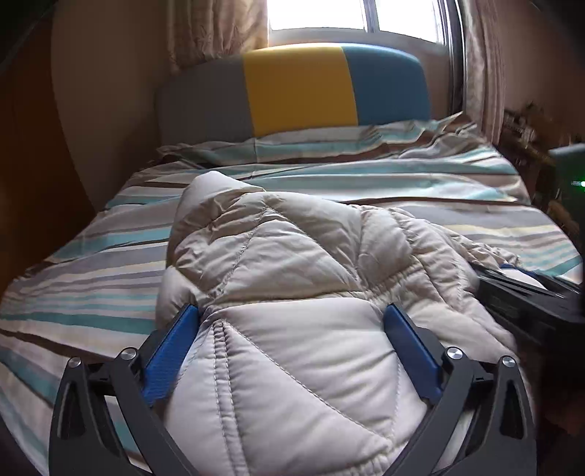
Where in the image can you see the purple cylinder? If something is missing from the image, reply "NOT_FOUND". NOT_FOUND
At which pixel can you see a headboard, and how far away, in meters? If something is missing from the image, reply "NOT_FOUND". (296, 87), 0.635 m
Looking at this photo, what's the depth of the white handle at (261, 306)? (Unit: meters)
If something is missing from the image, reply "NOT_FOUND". NOT_FOUND
